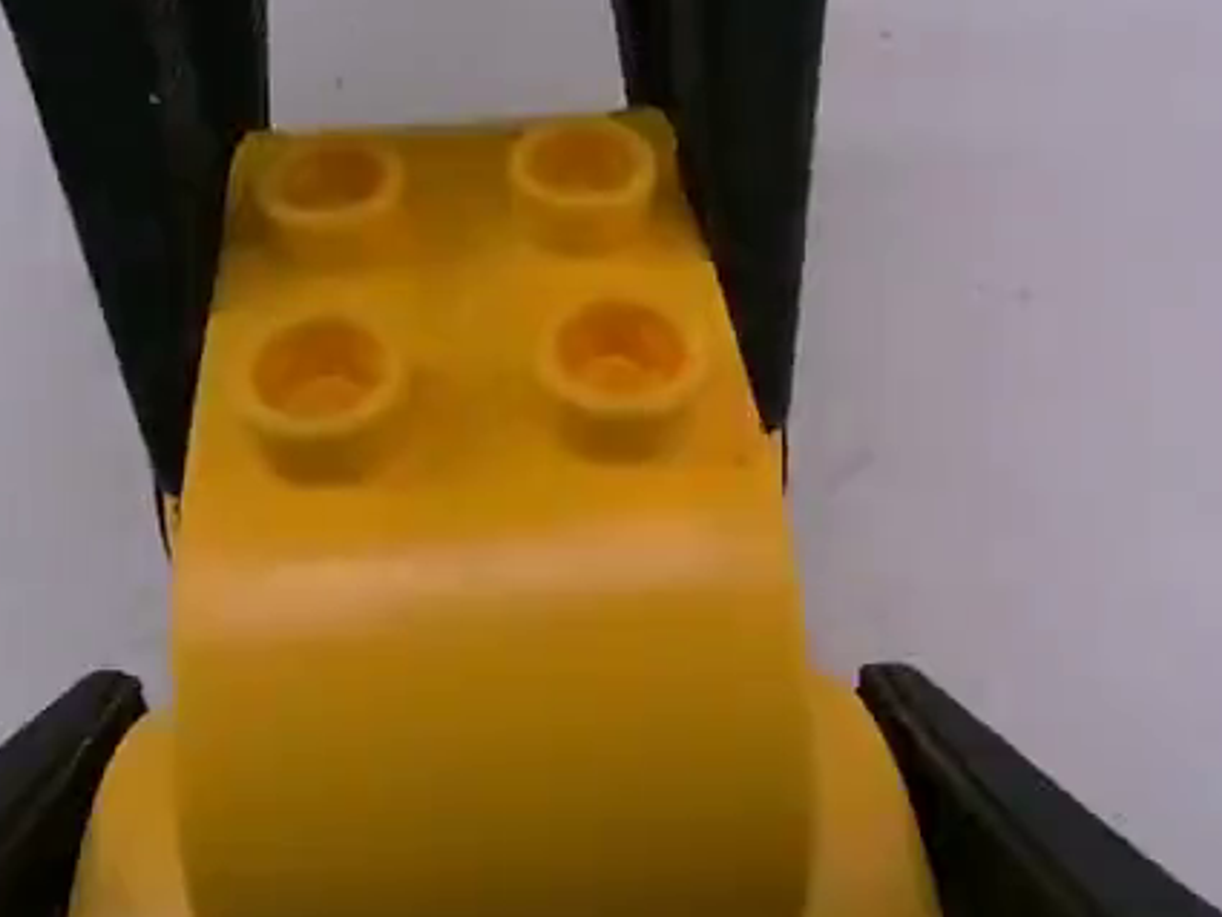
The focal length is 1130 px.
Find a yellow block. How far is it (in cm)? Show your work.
Position in the image: (490, 653)
Endpoints: (175, 570), (787, 536)
Span in pixels = √((787 - 175)² + (570 - 536)²) = 613 px
Actual span ≈ 3.3 cm
Depth = focal length × actual span / span in pixels = 1130 × 3.3 / 613 = 6.1 cm
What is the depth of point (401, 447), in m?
0.065
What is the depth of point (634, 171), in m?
0.078
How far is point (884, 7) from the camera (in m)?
0.207
